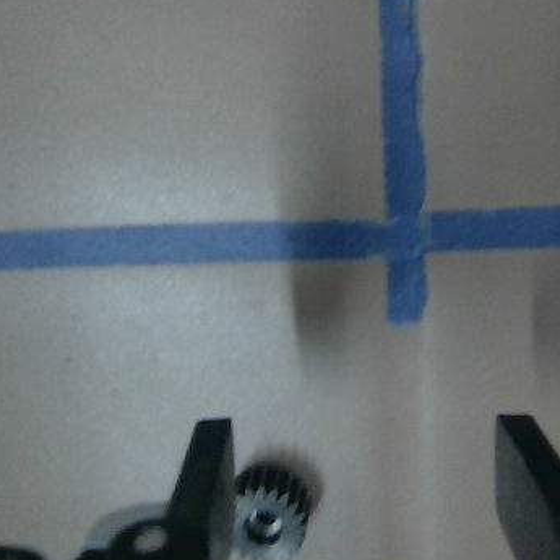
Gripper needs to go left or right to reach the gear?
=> left
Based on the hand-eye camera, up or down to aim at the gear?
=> down
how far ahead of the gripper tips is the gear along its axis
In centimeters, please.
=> 2.8cm
